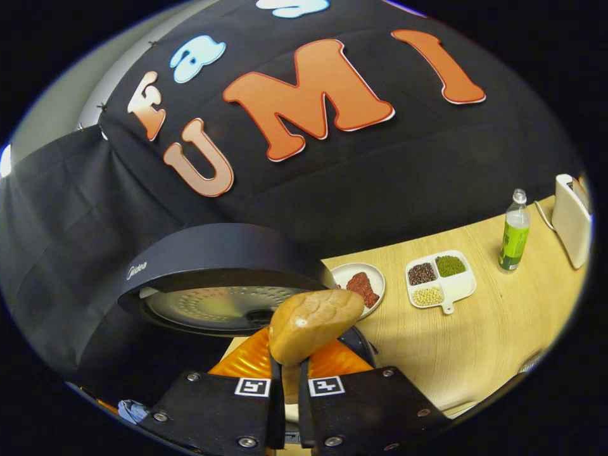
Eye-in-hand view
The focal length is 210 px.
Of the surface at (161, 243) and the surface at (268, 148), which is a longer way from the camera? surface at (268, 148)
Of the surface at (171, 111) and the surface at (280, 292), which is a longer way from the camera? surface at (171, 111)
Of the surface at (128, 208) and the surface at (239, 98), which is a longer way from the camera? surface at (128, 208)
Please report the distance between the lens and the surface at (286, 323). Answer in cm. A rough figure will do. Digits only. 8
